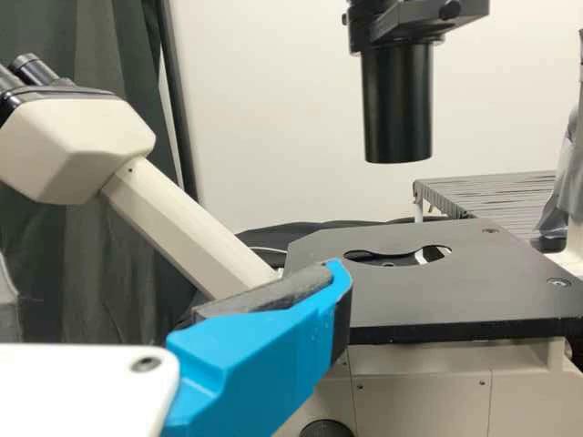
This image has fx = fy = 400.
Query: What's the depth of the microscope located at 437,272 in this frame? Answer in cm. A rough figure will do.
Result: Roughly 28 cm
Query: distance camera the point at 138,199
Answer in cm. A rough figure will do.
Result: Roughly 29 cm
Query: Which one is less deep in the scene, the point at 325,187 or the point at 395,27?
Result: The point at 395,27
